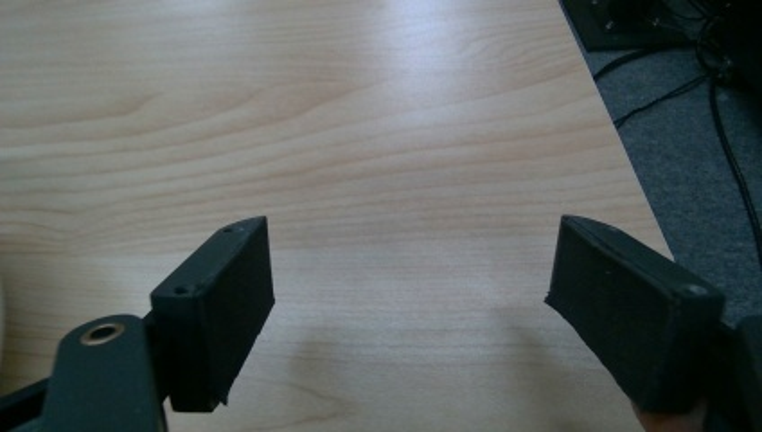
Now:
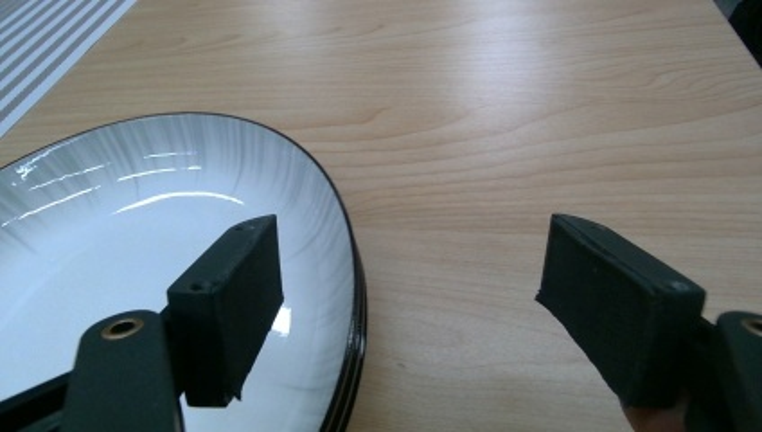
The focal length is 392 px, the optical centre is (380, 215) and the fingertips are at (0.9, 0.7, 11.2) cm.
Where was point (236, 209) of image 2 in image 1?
out of view
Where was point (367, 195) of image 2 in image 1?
[104, 211]
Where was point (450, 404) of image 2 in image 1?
out of view
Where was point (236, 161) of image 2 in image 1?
out of view
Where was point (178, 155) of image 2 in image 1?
out of view
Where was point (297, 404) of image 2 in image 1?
out of view
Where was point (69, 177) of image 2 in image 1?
out of view
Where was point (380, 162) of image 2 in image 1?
[130, 166]
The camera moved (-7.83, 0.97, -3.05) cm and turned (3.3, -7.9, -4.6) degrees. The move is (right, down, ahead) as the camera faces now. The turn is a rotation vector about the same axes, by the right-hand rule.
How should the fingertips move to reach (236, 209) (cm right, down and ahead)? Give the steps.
Match in image 1: out of view, so can't triangulate
Depth by eye ~ 17.7 cm
Right of the camera = (x - centre x) * depth / focal length = (236 - 380) * 17.7 / 392 = -6.5 cm
Down from the camera = (y - centre y) * depth / focal length = (209 - 215) * 17.7 / 392 = -0.3 cm
Offset = (right, down, depth) - fingertips = (-6.5, -0.3, 17.7) - (0.9, 0.7, 11.2) = (-7.4, -1.0, 6.5) cm
Between the fingers? no
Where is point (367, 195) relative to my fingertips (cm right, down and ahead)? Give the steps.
Match in image 1: (104, 211)
Lens distortion: small
Corrected for the turn = (104, 211) rotated by (-3.3, 7.9, 4.6) degrees = (178, 215)
Parallax in x = 178 - 367 = -189 px
Pixels from centre = 178 - 380 = -202 px
Depth = (focal length * move right - pixels from centre * move ahead) / parallax = (392 * (-7.83) - (-202) * (-3.05)) / (-189) = (-3069.36 - 616.1) / (-189) = -3685.46 / (-189) = 19.5 cm
Right of the camera = (x - centre x) * depth / focal length = (367 - 380) * 19.5 / 392 = -0.6 cm
Down from the camera = (y - centre y) * depth / focal length = (195 - 215) * 19.5 / 392 = -1.0 cm
Offset = (right, down, depth) - fingertips = (-0.6, -1.0, 19.5) - (0.9, 0.7, 11.2) = (-1.5, -1.7, 8.3) cm
Between the fingers? no
